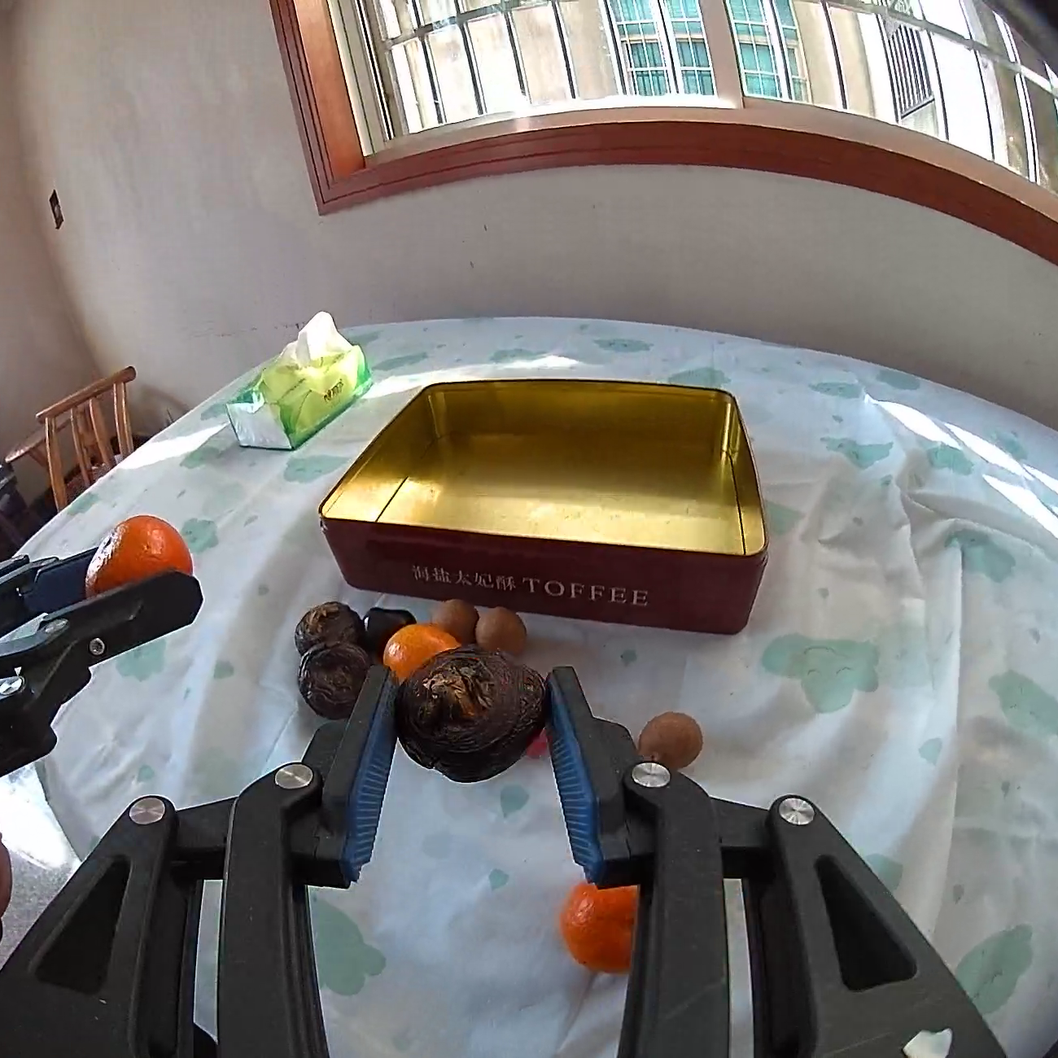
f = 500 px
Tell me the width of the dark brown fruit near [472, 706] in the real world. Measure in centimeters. ~3.2 cm
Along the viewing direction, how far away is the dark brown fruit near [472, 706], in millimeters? ~105 mm
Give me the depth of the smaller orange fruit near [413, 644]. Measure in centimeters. ~21.6 cm
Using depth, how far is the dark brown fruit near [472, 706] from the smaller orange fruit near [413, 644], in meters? ~0.114 m
